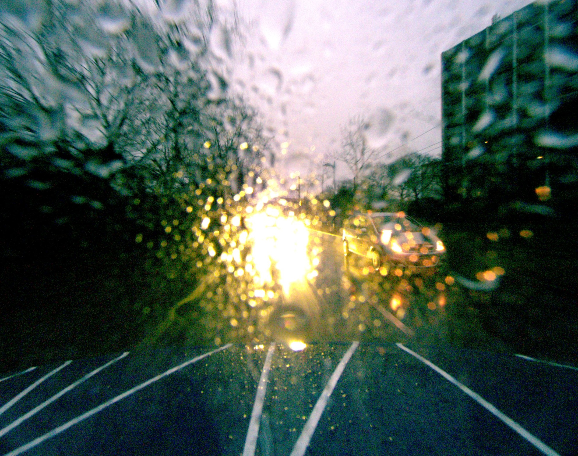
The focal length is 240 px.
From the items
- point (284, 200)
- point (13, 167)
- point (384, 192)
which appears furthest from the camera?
point (284, 200)

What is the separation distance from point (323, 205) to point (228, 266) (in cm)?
1985

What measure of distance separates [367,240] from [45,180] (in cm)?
980

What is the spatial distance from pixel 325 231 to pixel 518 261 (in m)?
15.2

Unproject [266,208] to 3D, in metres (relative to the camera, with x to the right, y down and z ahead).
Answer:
(-1.41, -1.24, 14.93)

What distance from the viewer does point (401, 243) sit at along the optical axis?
6980mm

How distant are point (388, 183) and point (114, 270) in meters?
56.0

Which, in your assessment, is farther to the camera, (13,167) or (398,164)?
(398,164)

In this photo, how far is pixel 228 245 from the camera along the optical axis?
1270 centimetres

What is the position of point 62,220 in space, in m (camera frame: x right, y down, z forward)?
(-6.30, -0.21, 6.40)

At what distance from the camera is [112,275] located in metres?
5.15

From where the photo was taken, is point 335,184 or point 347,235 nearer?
point 347,235

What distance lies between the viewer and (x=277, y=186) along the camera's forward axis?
41422mm

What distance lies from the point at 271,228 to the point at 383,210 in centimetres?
4720

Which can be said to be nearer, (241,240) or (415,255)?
(415,255)

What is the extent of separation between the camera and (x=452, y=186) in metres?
42.1

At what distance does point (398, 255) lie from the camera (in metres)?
6.88

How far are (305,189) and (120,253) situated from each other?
3315cm

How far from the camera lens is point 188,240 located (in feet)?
35.8

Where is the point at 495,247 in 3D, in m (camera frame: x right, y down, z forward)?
(8.48, 0.77, 10.69)

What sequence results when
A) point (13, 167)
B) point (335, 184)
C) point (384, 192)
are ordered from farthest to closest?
point (384, 192) → point (335, 184) → point (13, 167)

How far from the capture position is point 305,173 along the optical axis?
37.1m

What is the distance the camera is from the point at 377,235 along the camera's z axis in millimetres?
7547
